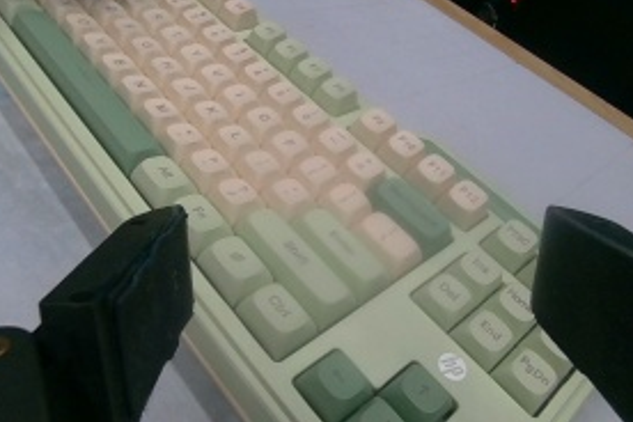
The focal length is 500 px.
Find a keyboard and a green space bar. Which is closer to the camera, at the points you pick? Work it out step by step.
Keyboard: pixel (402, 388), depth ≈ 15.3 cm
Green space bar: pixel (122, 136), depth ≈ 19.8 cm
Compare the depths: 15.3 < 19.8
Answer: keyboard
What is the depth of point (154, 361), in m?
0.079
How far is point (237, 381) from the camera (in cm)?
15.4
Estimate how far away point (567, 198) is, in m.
0.311
